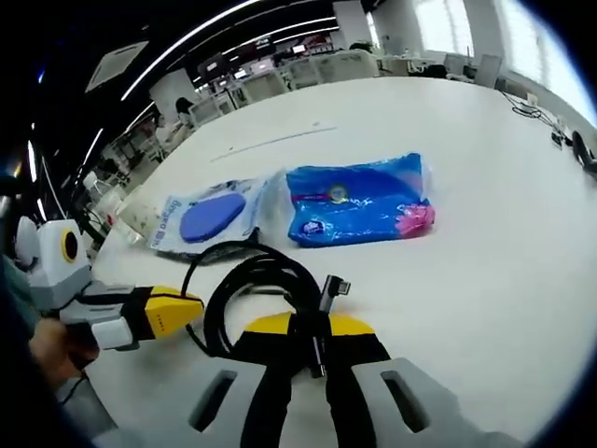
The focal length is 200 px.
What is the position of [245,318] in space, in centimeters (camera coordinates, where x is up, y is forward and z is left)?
(-7.4, 14.3, 5.0)

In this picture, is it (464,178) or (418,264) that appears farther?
(464,178)

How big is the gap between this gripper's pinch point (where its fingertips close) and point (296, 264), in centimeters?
3.7

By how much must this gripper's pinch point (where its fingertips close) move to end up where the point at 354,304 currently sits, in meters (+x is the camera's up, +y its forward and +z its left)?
(0.000, 0.003, -0.023)

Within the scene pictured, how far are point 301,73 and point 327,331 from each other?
3220 mm

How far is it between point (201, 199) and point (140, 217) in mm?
114

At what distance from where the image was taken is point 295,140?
33.2 cm

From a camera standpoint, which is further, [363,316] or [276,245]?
[276,245]

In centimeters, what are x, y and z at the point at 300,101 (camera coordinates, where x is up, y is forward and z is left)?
(41.7, 55.3, 2.0)

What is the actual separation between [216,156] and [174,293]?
1.219ft

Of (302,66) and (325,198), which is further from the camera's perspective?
(302,66)

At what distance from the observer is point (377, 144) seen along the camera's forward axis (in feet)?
0.845

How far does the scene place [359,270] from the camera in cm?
14.7

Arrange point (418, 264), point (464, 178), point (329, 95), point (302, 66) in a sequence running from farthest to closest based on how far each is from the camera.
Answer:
point (302, 66)
point (329, 95)
point (464, 178)
point (418, 264)

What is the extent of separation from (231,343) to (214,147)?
0.502 metres

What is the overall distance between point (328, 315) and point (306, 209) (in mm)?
106

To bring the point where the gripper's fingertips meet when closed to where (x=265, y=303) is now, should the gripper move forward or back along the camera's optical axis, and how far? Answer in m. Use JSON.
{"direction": "forward", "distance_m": 0.021}

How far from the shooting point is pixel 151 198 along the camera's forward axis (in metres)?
0.408

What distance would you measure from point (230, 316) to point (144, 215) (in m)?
0.239

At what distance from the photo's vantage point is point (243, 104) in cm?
401.5

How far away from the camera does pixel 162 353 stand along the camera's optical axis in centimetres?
13.0

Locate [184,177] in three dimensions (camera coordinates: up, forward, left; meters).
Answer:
(0.121, 0.400, 0.297)

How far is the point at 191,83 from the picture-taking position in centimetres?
370.0

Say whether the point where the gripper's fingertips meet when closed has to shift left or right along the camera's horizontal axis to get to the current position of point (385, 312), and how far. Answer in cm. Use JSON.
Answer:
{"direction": "right", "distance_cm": 4.3}

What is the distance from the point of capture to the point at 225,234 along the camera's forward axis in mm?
195

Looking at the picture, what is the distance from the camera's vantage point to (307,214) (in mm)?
184

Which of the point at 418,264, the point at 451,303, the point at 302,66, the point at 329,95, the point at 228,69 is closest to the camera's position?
the point at 451,303
